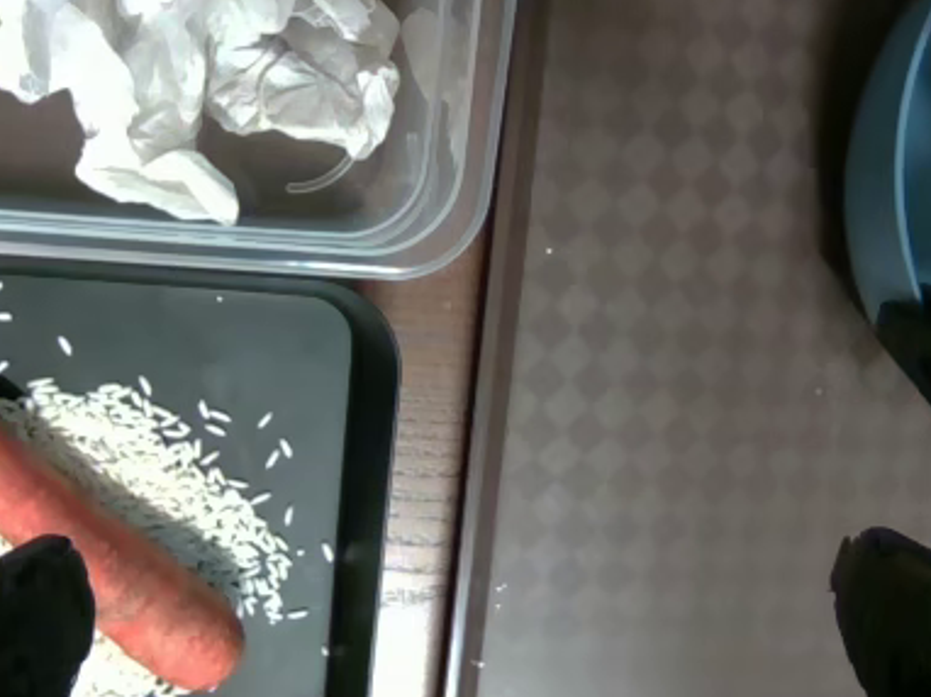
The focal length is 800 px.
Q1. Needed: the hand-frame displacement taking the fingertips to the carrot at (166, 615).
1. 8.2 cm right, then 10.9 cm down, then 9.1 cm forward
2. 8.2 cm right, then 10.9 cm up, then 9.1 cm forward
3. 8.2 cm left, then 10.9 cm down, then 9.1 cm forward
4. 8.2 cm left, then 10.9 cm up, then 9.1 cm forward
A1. 3

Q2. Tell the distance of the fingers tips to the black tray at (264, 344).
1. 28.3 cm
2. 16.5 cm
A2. 2

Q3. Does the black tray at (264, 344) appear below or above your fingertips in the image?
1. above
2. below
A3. 1

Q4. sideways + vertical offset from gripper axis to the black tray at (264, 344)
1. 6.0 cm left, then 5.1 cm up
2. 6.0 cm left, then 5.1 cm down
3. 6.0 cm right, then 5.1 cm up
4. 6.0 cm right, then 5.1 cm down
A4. 2

